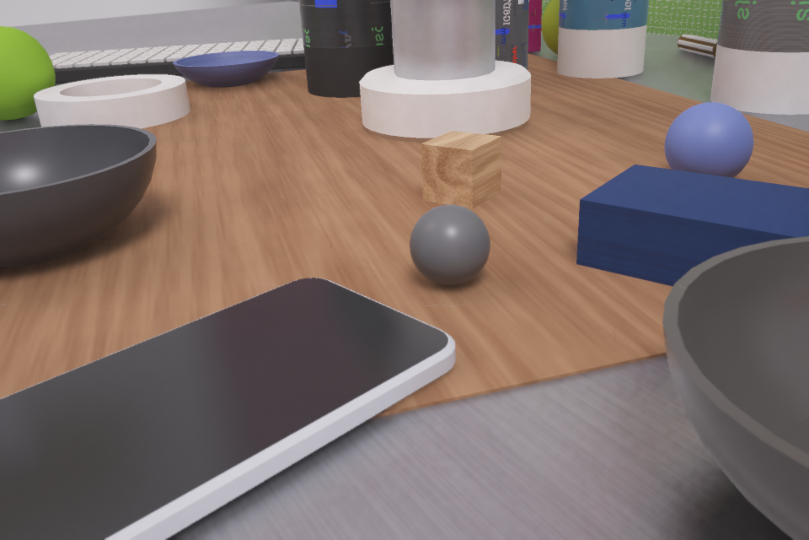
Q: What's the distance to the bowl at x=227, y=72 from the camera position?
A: 657 mm
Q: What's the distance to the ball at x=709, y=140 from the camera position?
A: 333 mm
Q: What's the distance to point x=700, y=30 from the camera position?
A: 909 mm
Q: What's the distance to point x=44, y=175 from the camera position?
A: 366 mm
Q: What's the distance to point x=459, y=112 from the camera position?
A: 448 mm
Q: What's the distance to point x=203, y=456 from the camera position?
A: 172 mm
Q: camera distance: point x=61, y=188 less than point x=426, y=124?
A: Yes
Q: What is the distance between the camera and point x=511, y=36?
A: 572 mm
